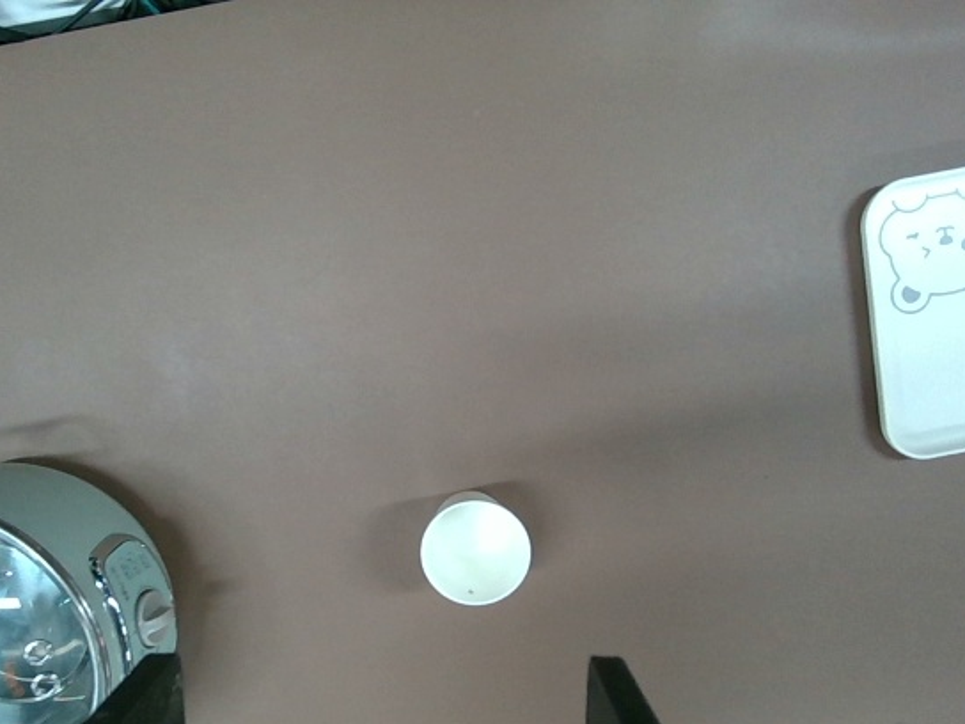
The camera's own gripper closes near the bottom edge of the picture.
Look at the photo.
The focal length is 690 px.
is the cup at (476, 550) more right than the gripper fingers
yes
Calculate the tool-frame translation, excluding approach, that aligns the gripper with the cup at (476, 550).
Right by 4.4 cm, down by 5.0 cm.
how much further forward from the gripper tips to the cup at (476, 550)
32.2 cm.
